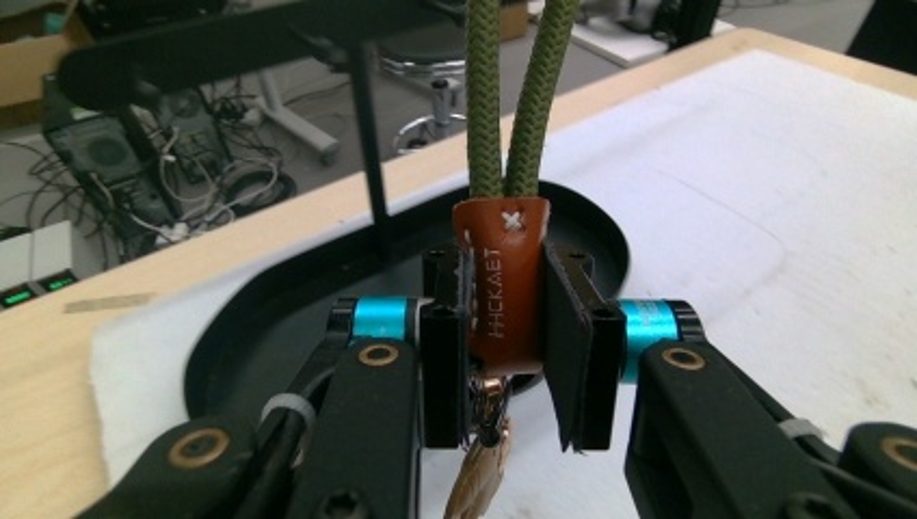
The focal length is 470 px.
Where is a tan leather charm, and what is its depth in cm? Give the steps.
Location: (500, 223)
Opposite edges: (500, 200), (500, 375)
Size in the image = 375 - 200 = 175 px
True size ≈ 3.5 cm
Depth = focal length × true size / size in the image = 470 × 3.5 / 175 = 9.4 cm
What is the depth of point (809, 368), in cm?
28.6
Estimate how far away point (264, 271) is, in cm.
31.3
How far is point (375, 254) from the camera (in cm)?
35.8
